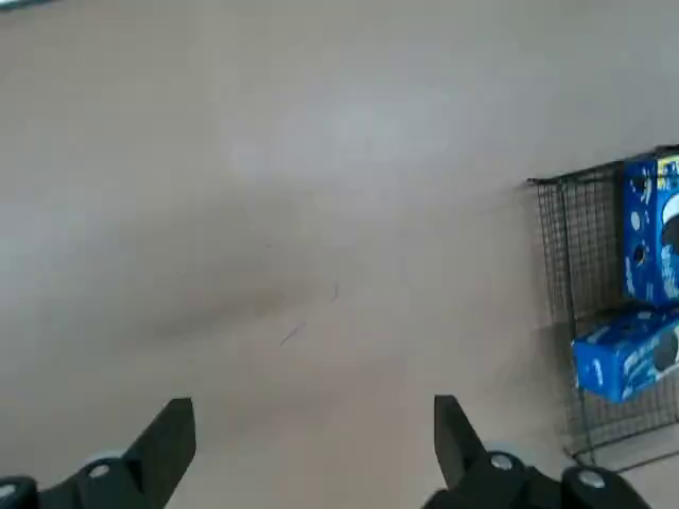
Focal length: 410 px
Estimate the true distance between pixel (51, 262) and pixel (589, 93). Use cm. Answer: approx 65.8cm
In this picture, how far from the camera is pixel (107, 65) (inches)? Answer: The camera is 16.9in from pixel (107, 65).
